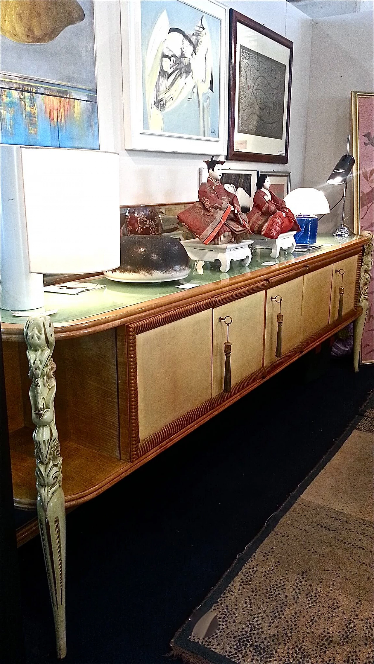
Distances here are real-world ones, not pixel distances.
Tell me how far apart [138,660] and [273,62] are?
10.2 ft

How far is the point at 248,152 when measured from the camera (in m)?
3.03

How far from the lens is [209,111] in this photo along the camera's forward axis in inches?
103

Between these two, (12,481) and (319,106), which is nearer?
(12,481)

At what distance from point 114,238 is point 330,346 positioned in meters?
2.47

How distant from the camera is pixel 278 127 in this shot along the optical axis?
3354 millimetres

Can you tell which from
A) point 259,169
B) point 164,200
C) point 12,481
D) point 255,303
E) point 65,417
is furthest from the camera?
point 259,169

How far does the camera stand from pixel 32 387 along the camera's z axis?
1.29 m

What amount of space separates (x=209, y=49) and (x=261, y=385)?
6.32 ft

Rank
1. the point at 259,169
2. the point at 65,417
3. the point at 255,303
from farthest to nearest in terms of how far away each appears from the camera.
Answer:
the point at 259,169
the point at 255,303
the point at 65,417

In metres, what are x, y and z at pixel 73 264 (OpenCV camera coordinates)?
(-0.29, -0.17, 1.34)

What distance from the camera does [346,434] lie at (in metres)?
2.76

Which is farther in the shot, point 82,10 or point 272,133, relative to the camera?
point 272,133

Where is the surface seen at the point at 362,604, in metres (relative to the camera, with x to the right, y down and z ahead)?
(0.55, 0.85, 1.66)

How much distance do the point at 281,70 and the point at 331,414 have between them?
212 centimetres

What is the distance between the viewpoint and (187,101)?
2441 mm

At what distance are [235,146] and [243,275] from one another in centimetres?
118

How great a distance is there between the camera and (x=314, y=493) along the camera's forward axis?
2.25 m

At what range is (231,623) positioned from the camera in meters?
1.57

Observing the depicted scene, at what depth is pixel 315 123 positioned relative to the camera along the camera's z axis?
376 cm

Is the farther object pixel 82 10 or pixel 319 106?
pixel 319 106

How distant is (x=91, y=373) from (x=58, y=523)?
0.44 meters

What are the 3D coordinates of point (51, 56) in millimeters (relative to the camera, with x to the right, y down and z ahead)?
(-460, -937, 1791)
